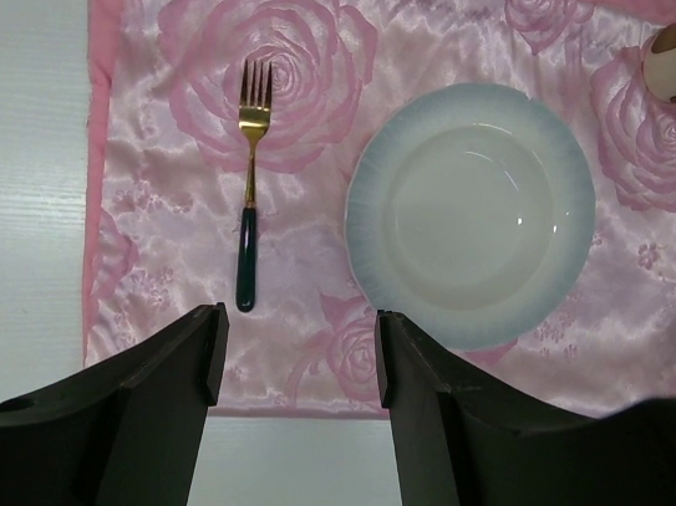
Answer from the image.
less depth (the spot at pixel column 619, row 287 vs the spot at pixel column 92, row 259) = the spot at pixel column 92, row 259
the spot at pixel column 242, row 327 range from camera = 39.1 cm
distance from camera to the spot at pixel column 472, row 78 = 40.4 cm
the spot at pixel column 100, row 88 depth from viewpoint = 34.7 cm
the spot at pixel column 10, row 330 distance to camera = 35.6 cm
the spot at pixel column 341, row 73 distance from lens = 38.3 cm
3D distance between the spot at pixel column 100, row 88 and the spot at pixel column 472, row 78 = 28.8 cm
